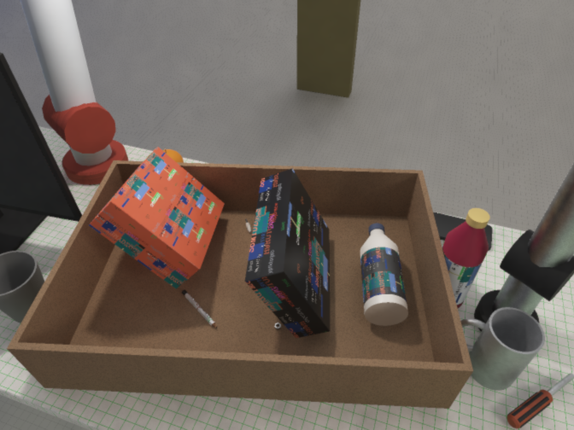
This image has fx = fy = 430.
Measure how far the box located at (290, 256) and the pencil located at (199, 308) are from each other.
(A) 15.5 inches
(B) 4.8 inches
(C) 8.6 inches
(D) 2.7 inches
-> (C) 8.6 inches
depth check: the pencil located at (199, 308) beyond the screwdriver located at (535, 403)?
(A) Yes
(B) No
-> (A) Yes
Estimate the camera's range to the box located at (290, 256).
(A) 24.3 inches
(B) 16.8 inches
-> (A) 24.3 inches
I want to know how far the point at (231, 197) is from the camera.
(A) 16.6 inches
(B) 35.0 inches
-> (B) 35.0 inches
please estimate depth for the point at (494, 321)
(A) 24.7 inches
(B) 46.9 inches
-> (A) 24.7 inches
Compared with the point at (82, 339), is the point at (506, 206) farther from the camera?
(A) No
(B) Yes
-> (B) Yes
Camera-to-point at (335, 302) range?
(A) 63.0 inches
(B) 29.5 inches
-> (B) 29.5 inches
